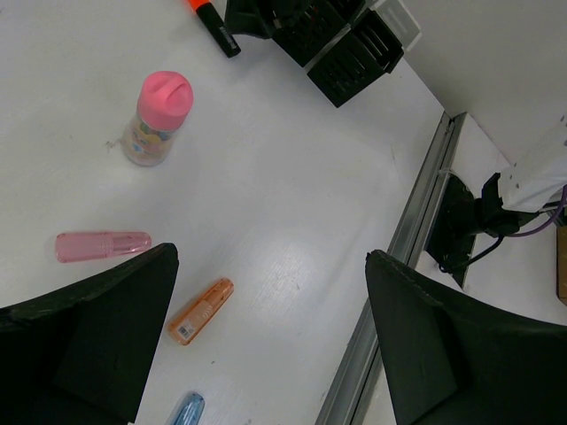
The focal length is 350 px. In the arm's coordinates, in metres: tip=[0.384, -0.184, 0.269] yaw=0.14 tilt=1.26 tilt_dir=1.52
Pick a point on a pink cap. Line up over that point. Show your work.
Pink cap: at (166, 95)
Going straight down, the gripper lands at: (153, 298)
Error right in the image ≈ -0.035 m, after correcting for the viewing angle (in raw pixels, the point is right of the landing spot)
Error up in the image ≈ 0.147 m
Image right, in the arm's axes = (cos(yaw), sin(yaw)) = (cos(0.14), sin(0.14)) = (0.990, 0.140)
Image up, in the arm's axes = (-sin(yaw), cos(yaw)) = (-0.140, 0.990)
Move = error right × image right + error up × image up = -0.035 × (0.990, 0.140) + 0.147 × (-0.140, 0.990) = (-0.055, 0.141) m
Target = tip + move = (0.384, -0.184) + (-0.055, 0.141) = (0.329, -0.043) m
Distance to move = √((-0.055)² + 0.141²) = 0.151 m
Lined up before the move (within 0.02 m)? 0.151 ≥ 0.02, so no
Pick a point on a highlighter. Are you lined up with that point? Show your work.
Highlighter: at (191, 320)
Going straight down, the gripper lands at: (153, 298)
Error right in the image ≈ 0.038 m
Error up in the image ≈ -0.022 m
Image right, in the arm's axes = (cos(yaw), sin(yaw)) = (cos(0.14), sin(0.14)) = (0.990, 0.140)
Image up, in the arm's axes = (-sin(yaw), cos(yaw)) = (-0.140, 0.990)
Move = error right × image right + error up × image up = 0.038 × (0.990, 0.140) + (-0.022) × (-0.140, 0.990) = (0.041, -0.016) m
Target = tip + move = (0.384, -0.184) + (0.041, -0.016) = (0.425, -0.200) m
Distance to move = √(0.041² + (-0.016)²) = 0.044 m
Lined up (within 0.02 m)? 0.044 ≥ 0.02, so no
